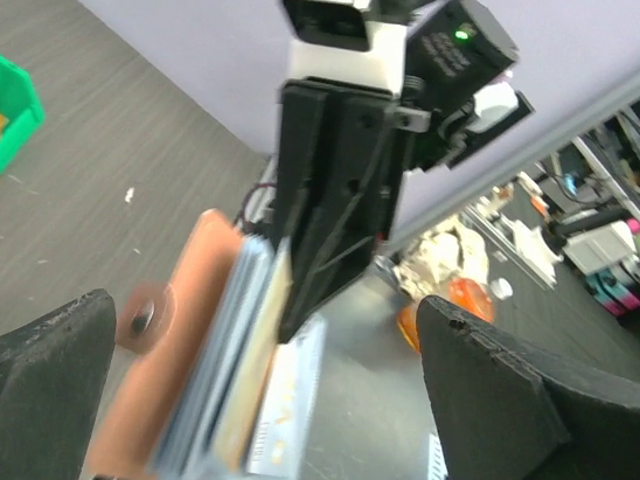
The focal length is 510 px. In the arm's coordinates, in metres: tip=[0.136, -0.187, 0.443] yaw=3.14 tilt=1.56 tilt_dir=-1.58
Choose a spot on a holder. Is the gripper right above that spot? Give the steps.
Holder: at (180, 361)
Going straight down, the gripper lands at: (166, 368)
Gap right in the picture ≈ 0.006 m
Gap up in the picture ≈ 0.005 m
Picture right, in the arm's axes = (cos(yaw), sin(yaw)) = (cos(3.14), sin(3.14)) = (-1.000, 0.002)
Picture up, in the arm's axes = (-sin(yaw), cos(yaw)) = (-0.002, -1.000)
Move = gap right * picture right + gap up * picture up = 0.006 * (-1.000, 0.002) + 0.005 * (-0.002, -1.000) = (-0.006, -0.005) m
New position = tip + move = (0.136, -0.187) + (-0.006, -0.005) = (0.130, -0.192) m
Distance to move = sqrt((-0.006)^2 + (-0.005)^2) = 0.008 m
Lined up (within 0.02 m)? 0.008 < 0.02, so yes
